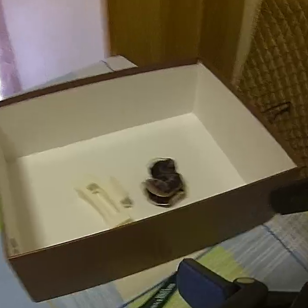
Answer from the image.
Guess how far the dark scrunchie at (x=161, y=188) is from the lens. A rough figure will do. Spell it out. Forty-three centimetres
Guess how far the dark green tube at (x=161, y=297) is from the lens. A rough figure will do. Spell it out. Thirty-six centimetres
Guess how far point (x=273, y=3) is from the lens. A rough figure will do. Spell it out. Seventy-nine centimetres
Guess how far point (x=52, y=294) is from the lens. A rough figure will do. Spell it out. Thirty-four centimetres
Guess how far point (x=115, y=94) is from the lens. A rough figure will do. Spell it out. Forty-nine centimetres
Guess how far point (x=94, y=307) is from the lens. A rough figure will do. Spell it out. Thirty-five centimetres
